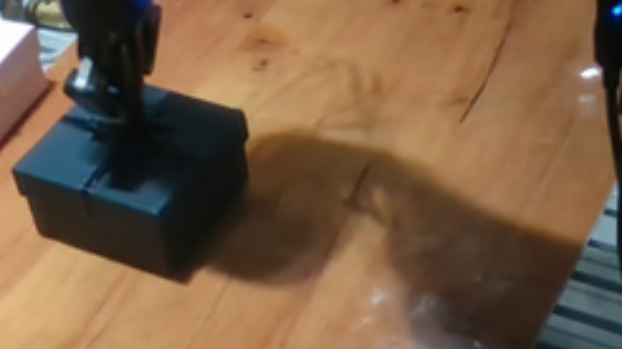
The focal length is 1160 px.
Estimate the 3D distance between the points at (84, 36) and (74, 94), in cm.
4.7
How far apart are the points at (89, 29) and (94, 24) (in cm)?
0.7
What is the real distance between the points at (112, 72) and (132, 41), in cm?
3.3
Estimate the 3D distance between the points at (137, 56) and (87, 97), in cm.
7.3
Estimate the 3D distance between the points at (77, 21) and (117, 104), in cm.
9.0
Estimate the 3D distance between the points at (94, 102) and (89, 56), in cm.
3.6
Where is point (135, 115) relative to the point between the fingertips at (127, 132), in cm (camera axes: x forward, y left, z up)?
-0.5, -0.8, 1.5
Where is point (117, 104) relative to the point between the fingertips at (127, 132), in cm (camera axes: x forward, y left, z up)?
-5.3, -0.1, 1.5
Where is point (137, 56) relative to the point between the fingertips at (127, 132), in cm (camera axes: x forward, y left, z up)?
-5.8, -1.9, 5.4
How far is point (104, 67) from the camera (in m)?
0.933
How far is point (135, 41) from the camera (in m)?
0.957
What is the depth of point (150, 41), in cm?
99.7
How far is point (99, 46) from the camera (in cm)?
91.7
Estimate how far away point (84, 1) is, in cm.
88.6
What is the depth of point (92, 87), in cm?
91.9
